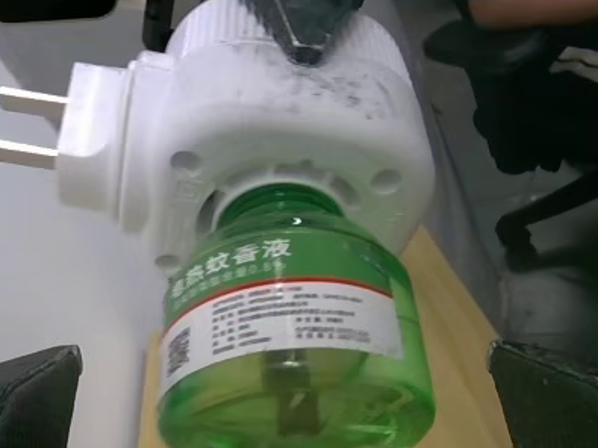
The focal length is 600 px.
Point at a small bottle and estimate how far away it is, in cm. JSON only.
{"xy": [295, 373], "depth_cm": 8.1}
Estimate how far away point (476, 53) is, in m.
0.836
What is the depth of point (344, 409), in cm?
9.2
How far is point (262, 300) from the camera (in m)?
0.085
